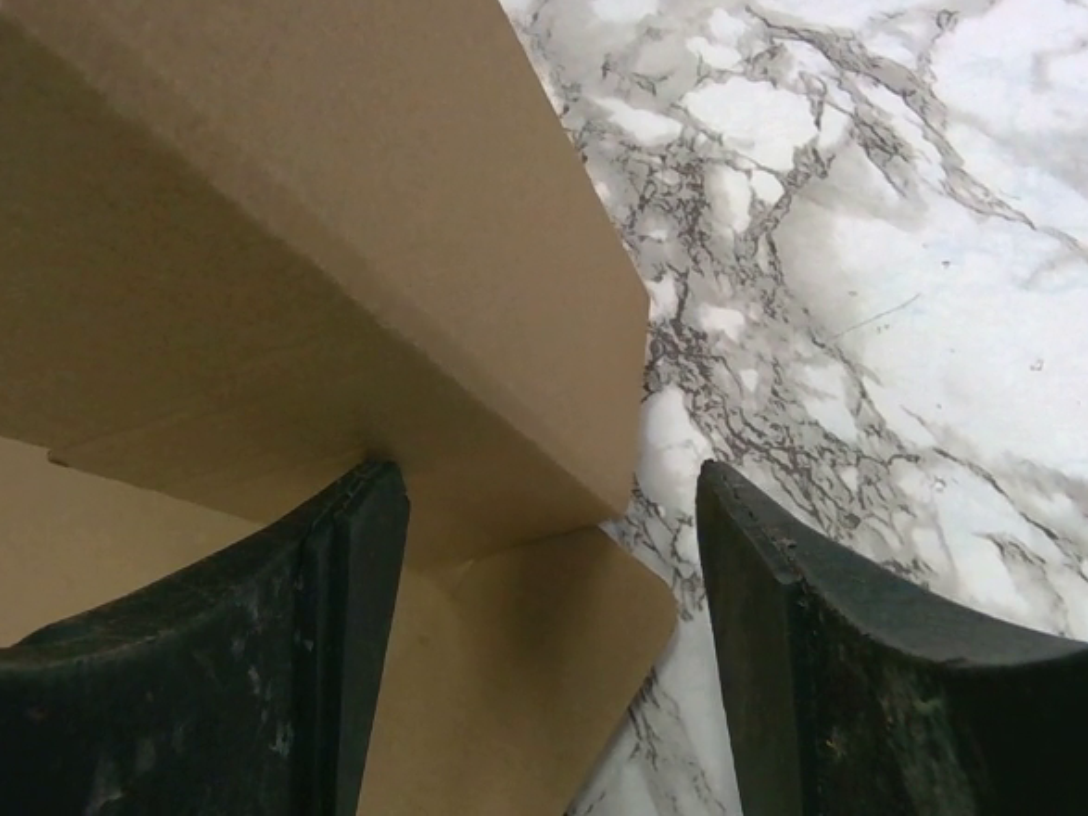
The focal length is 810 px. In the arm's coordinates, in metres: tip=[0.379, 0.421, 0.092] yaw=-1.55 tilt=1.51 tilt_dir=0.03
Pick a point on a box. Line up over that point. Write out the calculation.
Box: at (156, 204)
Spot straight below the gripper: (589, 610)
Offset right in the picture: about -0.025 m
Offset up in the picture: about -0.013 m (measured in the arm's xy plane; from this camera angle, the point appears above the landing spot)
Picture right, in the arm's axes = (cos(yaw), sin(yaw)) = (cos(-1.55), sin(-1.55)) = (0.021, -1.000)
Picture up, in the arm's axes = (-sin(yaw), cos(yaw)) = (1.000, 0.021)
Move = offset right * picture right + offset up * picture up = -0.025 * (0.021, -1.000) + (-0.013) * (1.000, 0.021) = (-0.014, 0.025) m
Target = tip + move = (0.379, 0.421) + (-0.014, 0.025) = (0.365, 0.446) m
Distance to move = sqrt((-0.014)^2 + 0.025^2) = 0.029 m
Already lined up (within 0.02 m)? 0.029 >= 0.02, so no
